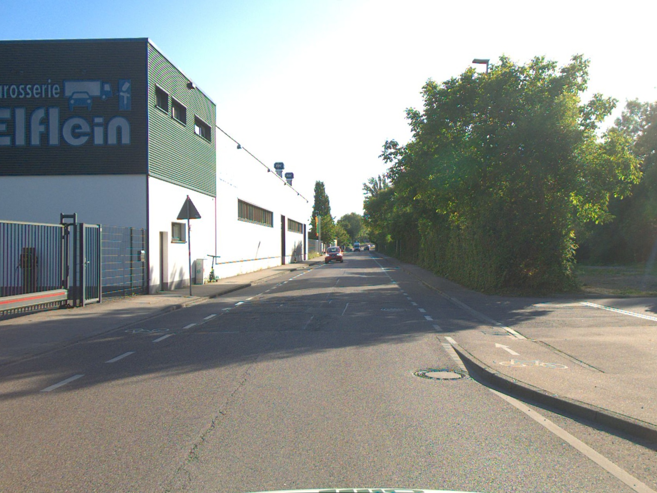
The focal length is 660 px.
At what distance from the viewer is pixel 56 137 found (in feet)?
73.9

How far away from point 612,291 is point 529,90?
7328mm

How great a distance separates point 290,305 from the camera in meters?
18.5

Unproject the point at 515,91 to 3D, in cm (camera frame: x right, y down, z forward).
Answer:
(683, -539, 2410)

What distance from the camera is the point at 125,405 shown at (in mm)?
6767

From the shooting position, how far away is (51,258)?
2258cm

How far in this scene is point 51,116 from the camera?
22.5 m

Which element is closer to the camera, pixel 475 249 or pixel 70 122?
pixel 70 122

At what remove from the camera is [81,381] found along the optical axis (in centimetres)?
820

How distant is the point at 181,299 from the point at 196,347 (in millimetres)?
10667

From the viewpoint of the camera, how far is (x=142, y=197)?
73.7ft

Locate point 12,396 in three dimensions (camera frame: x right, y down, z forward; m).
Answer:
(-3.53, 1.60, 7.45)

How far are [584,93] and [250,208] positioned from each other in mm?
23377

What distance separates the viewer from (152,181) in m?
22.7

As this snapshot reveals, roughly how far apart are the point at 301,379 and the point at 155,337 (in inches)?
206

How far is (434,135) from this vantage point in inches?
982

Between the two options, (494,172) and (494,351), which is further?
(494,172)

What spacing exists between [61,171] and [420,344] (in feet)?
52.9

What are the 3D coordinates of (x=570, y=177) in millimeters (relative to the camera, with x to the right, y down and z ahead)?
(7943, -2148, 21678)

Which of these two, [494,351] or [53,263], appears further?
[53,263]

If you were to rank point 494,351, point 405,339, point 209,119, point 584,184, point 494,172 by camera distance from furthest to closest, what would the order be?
point 209,119 → point 494,172 → point 584,184 → point 405,339 → point 494,351

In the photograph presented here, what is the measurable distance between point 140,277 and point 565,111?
15073 mm

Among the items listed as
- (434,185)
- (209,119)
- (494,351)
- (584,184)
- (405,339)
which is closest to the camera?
(494,351)
